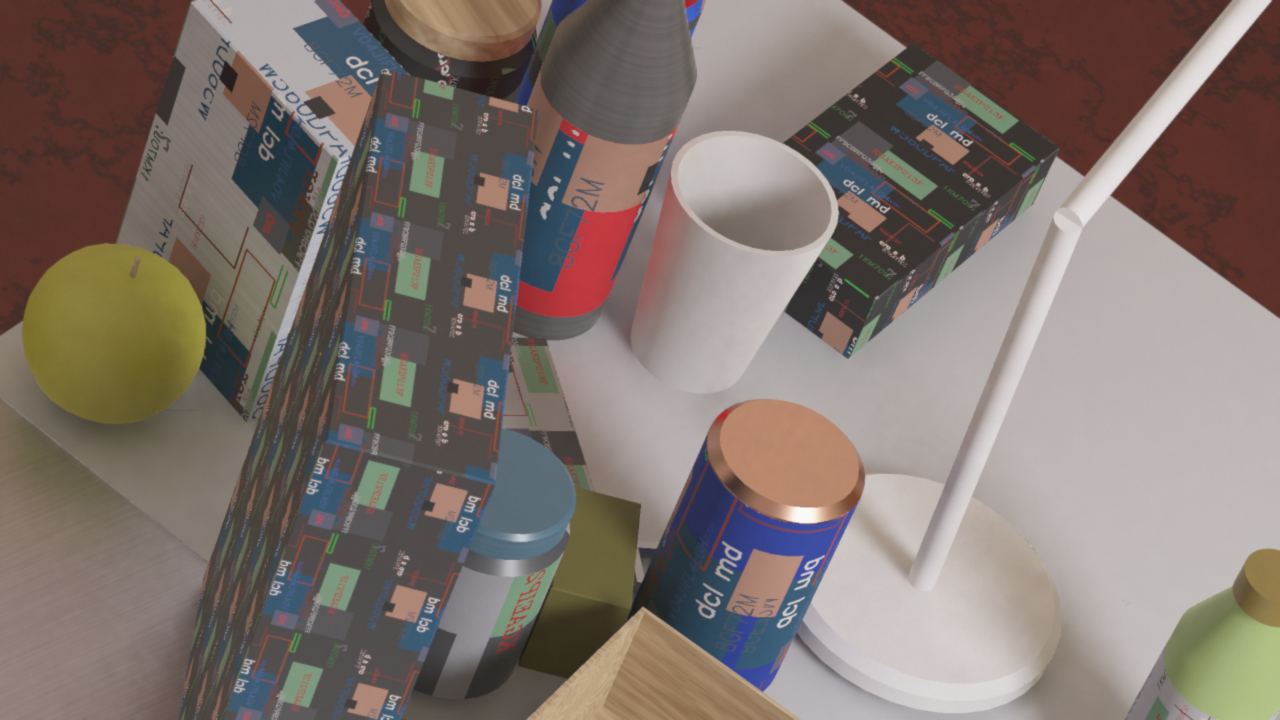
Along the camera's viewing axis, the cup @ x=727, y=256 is 2.1 m out.
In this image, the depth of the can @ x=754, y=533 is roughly 2.0 m.
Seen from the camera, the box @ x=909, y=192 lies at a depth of 2.3 m.
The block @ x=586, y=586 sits 2.0 m from the camera.
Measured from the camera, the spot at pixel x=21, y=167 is 3.4 m away.
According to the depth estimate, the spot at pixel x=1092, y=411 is 2.3 m from the camera.
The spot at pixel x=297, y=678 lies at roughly 1.8 m from the camera.
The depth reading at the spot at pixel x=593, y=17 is 2.1 m.
